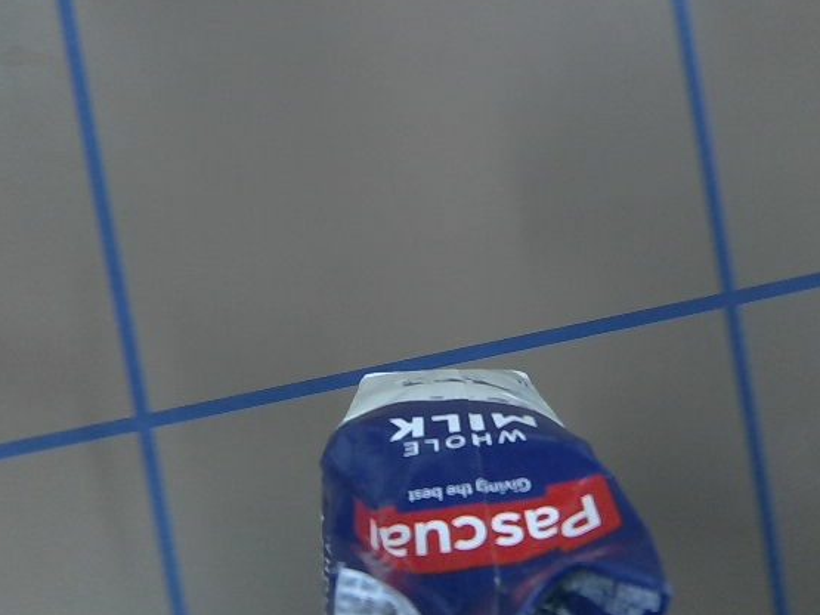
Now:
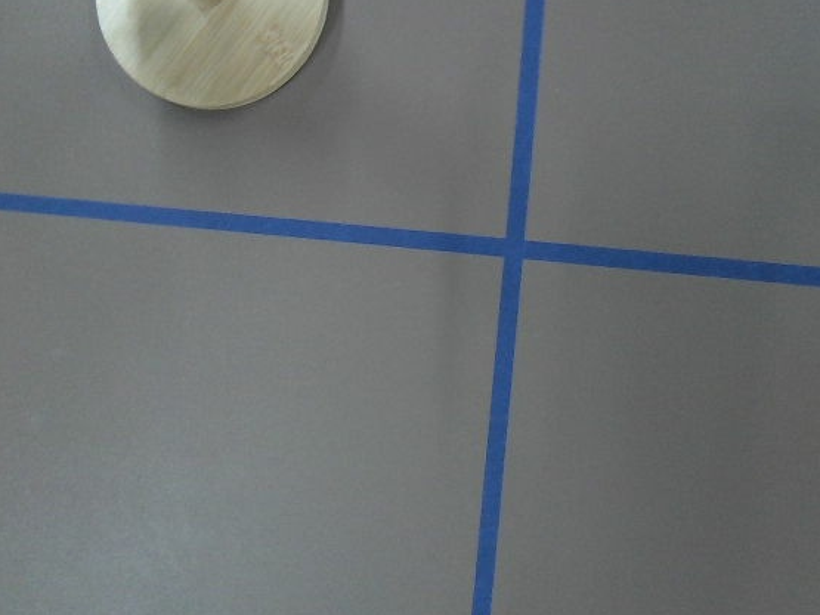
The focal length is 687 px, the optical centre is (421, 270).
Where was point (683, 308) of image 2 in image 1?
[282, 428]
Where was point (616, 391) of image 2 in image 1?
[253, 505]
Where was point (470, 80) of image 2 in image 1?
[68, 303]
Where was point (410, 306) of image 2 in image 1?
[75, 492]
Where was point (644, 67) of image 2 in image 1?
[198, 257]
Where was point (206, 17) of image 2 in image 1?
out of view
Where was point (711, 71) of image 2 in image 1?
[248, 248]
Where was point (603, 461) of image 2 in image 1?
[260, 561]
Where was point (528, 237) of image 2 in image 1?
[150, 410]
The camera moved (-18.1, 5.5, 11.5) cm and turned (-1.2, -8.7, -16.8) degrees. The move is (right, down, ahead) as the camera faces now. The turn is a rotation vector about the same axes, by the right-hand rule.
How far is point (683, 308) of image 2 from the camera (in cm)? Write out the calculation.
Match in image 1: (282, 428)
Lens distortion: small
With the camera's turn undone = (282, 428) rotated by (1.2, 8.7, 16.8) degrees = (351, 379)
Disparity in x = 351 − 683 = -332 px
Pixels from centre = 351 − 421 = -70 px
Depth = (focal length × move right − pixels from centre × move ahead) / disparity = (687 × (-18.1) − (-70) × 11.5) / (-332) = (-12434.7 − (-805)) / (-332) = -11629.7 / (-332) = 35.0 cm
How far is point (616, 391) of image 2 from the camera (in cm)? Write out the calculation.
Match in image 1: (253, 505)
Lens distortion: small
With the camera's turn undone = (253, 505) rotated by (1.2, 8.7, 16.8) degrees = (304, 441)
Disparity in x = 304 − 616 = -312 px
Pixels from centre = 304 − 421 = -117 px
Depth = (focal length × move right − pixels from centre × move ahead) / disparity = (687 × (-18.1) − (-117) × 11.5) / (-312) = (-12434.7 − (-1345.5)) / (-312) = -11089.2 / (-312) = 35.5 cm
